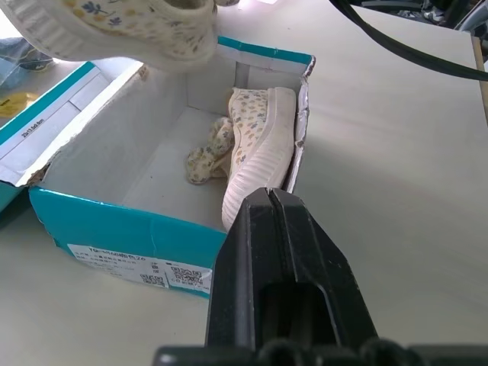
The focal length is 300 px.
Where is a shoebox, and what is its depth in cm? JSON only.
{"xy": [114, 216], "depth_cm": 14.8}
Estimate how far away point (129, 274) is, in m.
0.196
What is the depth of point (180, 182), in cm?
25.9
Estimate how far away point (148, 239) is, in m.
0.156
